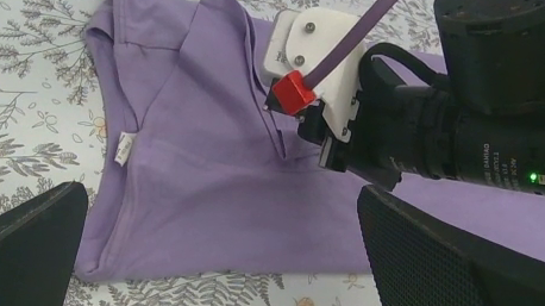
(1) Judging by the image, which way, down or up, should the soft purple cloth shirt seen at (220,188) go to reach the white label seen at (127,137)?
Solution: up
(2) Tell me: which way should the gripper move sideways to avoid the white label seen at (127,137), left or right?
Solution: right
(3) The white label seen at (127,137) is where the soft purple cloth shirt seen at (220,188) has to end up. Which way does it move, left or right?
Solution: left
